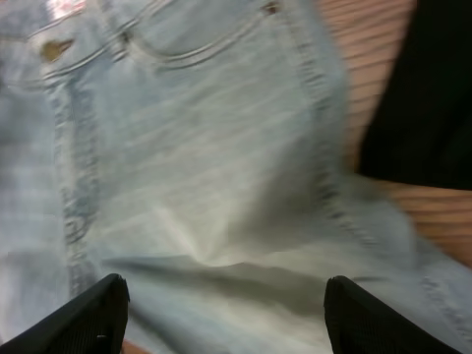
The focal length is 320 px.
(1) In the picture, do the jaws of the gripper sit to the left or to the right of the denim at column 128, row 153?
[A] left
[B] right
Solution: [B] right
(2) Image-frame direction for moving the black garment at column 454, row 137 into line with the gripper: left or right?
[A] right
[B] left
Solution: [B] left
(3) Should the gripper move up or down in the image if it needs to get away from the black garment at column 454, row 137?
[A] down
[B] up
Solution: [A] down
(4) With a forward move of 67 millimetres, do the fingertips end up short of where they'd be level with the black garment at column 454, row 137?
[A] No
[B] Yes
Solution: [B] Yes
